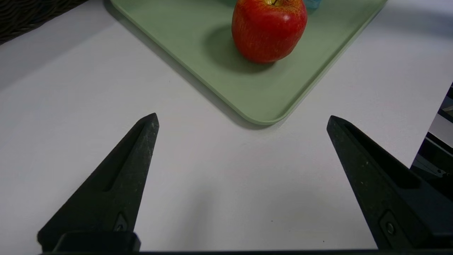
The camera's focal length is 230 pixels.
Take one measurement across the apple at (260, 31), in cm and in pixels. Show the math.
Actual span ≈ 7.4 cm
Edges: (231, 31), (303, 31)
Apparent span = 303 − 231 = 72 px
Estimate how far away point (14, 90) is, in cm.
22.2
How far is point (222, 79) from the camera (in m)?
0.26
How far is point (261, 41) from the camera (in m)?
0.23
